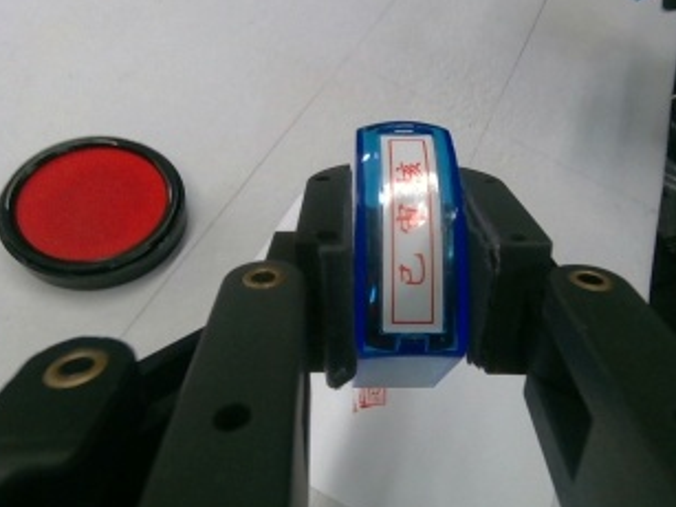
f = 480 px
camera distance difference the spot at pixel (x=108, y=322) vs the blue stamp at (x=404, y=254) = 89 mm.
camera distance difference the spot at pixel (x=331, y=311) vs the spot at pixel (x=278, y=433) = 38 mm.
camera distance difference the spot at pixel (x=586, y=54) vs the spot at pixel (x=368, y=106) = 57 mm.
the spot at pixel (x=344, y=243) distance from viewpoint = 87 mm.
distance from the blue stamp at (x=404, y=254) to the spot at pixel (x=331, y=311) = 20 mm.
Distance (the spot at pixel (x=278, y=433), the spot at pixel (x=108, y=322)) = 157 mm.
spatial distance the spot at pixel (x=344, y=243) to the spot at pixel (x=368, y=106) = 195 mm.
